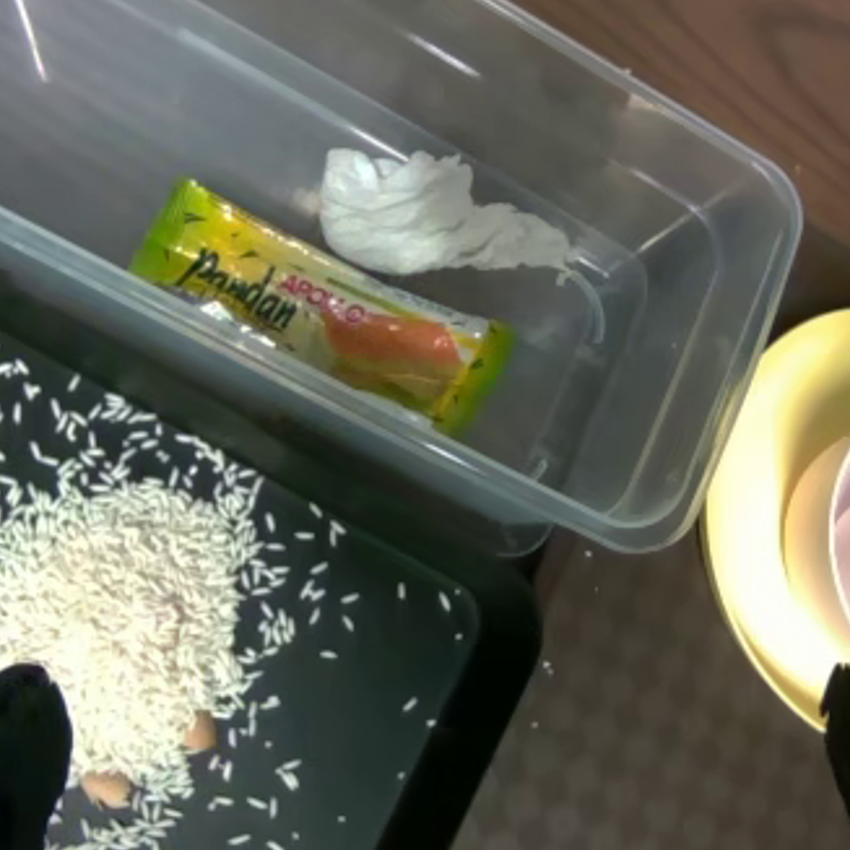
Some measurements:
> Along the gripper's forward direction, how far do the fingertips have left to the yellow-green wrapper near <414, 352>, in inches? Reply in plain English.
The fingertips would come level with the yellow-green wrapper near <414, 352> after a forward move of 8.5 inches.
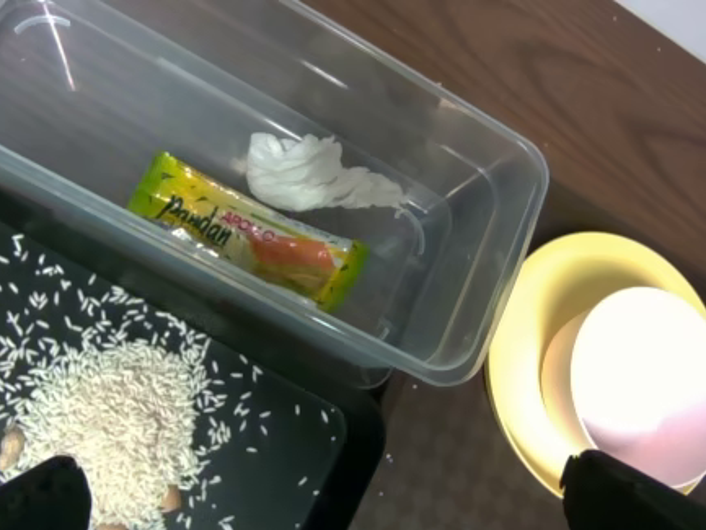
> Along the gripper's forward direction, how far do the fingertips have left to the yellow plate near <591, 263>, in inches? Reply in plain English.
The fingertips would come level with the yellow plate near <591, 263> after a forward move of 10.7 inches.
